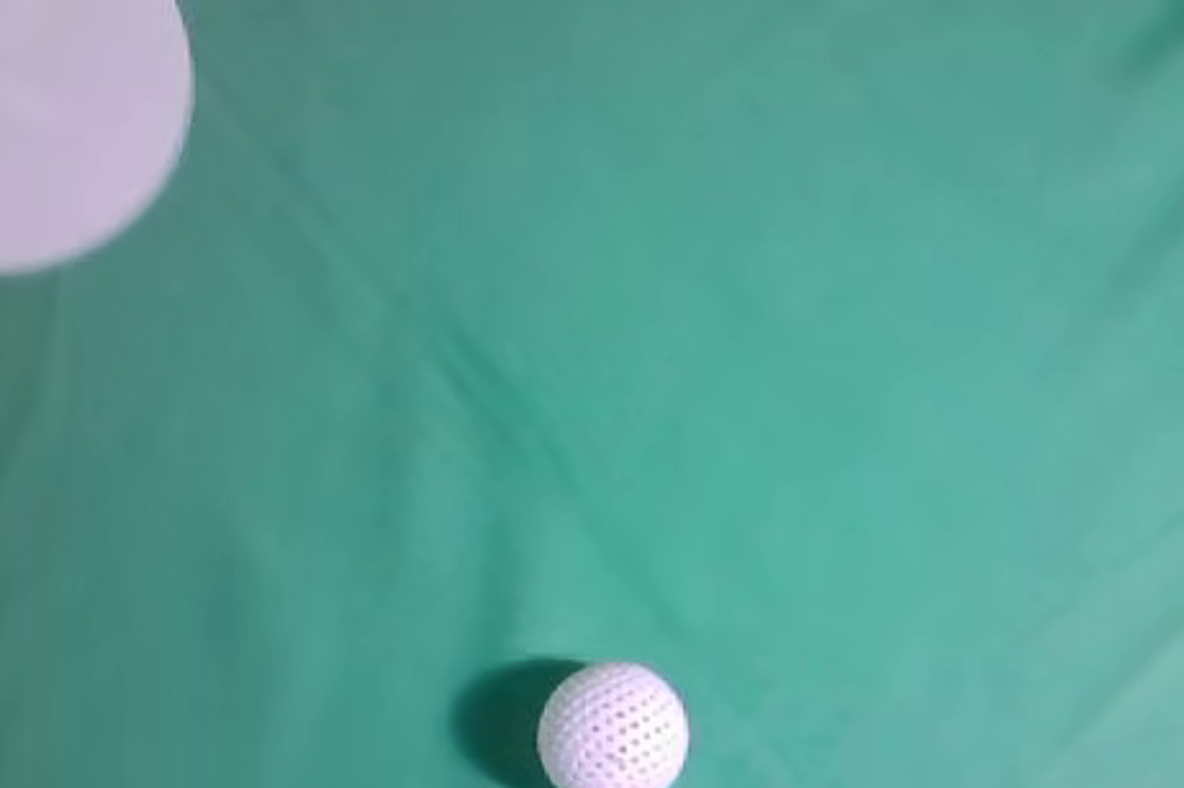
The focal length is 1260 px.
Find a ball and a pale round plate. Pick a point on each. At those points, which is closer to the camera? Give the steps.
Ball: at (615, 732), depth ≈ 34.1 cm
Pale round plate: at (26, 116), depth ≈ 39.2 cm
Comparison: 34.1 < 39.2
Answer: ball
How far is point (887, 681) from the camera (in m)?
0.39
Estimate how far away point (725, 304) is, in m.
0.41
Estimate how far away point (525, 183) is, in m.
0.41
